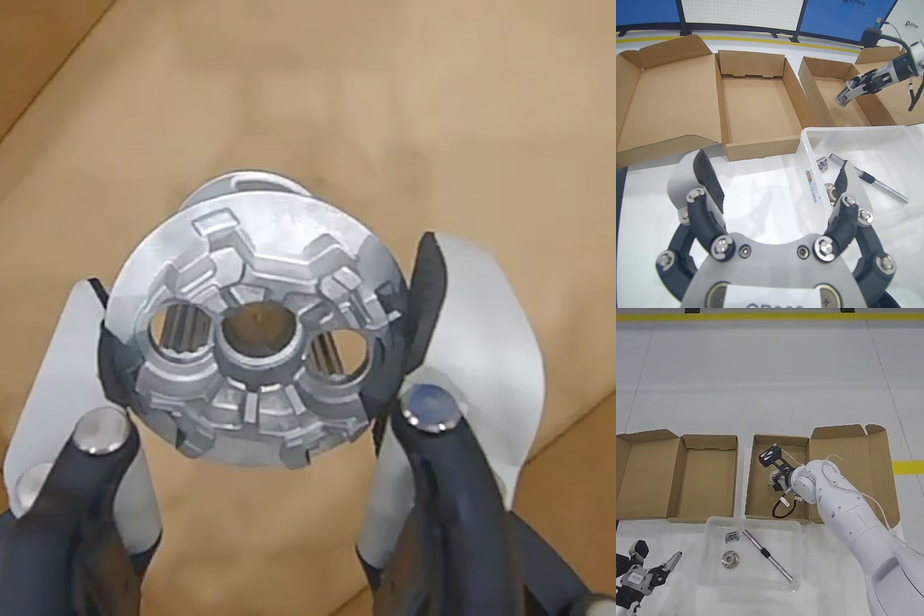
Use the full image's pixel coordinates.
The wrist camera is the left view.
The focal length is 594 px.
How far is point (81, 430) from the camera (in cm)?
8.5
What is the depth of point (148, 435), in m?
0.211
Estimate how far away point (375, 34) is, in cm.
18.2
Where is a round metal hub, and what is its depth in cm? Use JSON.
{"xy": [250, 354], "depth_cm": 11.1}
